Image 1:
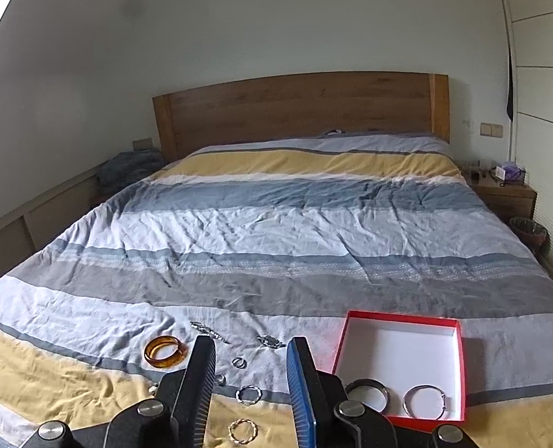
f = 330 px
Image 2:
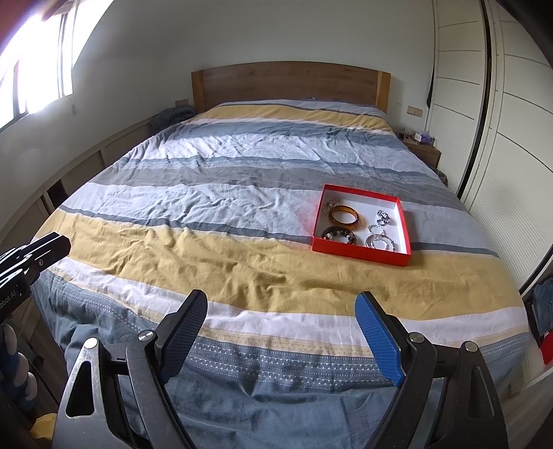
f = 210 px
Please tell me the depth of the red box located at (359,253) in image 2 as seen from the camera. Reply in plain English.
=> About 15.4 inches from the camera.
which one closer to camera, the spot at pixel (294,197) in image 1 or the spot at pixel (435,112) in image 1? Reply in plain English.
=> Looks like the spot at pixel (294,197) in image 1.
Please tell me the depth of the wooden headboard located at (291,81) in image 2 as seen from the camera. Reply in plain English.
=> About 60.3 inches from the camera.
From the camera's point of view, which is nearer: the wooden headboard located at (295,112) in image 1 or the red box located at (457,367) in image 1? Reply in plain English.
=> The red box is nearer.
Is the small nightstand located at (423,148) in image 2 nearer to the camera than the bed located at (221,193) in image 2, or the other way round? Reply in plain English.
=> That's the bed.
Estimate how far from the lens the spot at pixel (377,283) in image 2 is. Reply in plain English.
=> Its depth is about 13.7 inches.
